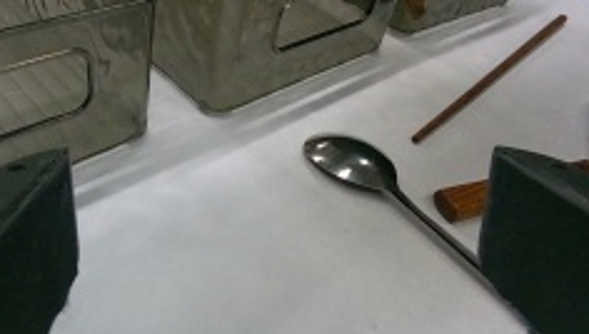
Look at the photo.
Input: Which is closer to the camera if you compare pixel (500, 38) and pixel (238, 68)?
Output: pixel (238, 68)
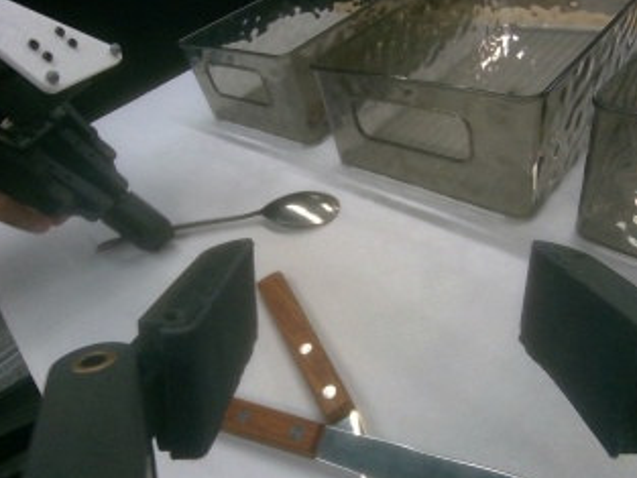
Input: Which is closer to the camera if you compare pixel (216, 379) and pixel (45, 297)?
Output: pixel (216, 379)
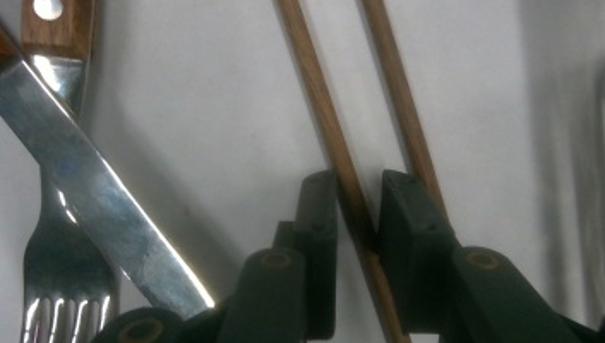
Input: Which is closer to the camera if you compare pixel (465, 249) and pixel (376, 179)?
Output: pixel (465, 249)
